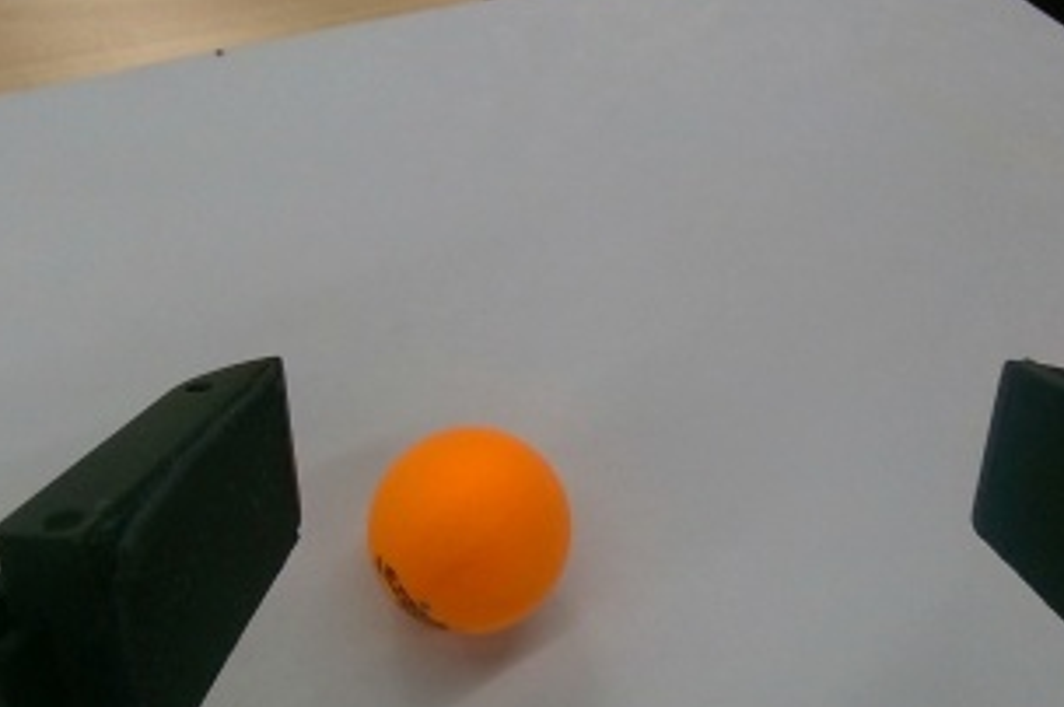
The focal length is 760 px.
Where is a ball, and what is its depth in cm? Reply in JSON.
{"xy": [467, 530], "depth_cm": 13.7}
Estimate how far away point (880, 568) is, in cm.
18.8
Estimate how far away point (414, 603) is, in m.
0.139
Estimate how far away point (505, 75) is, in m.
0.275
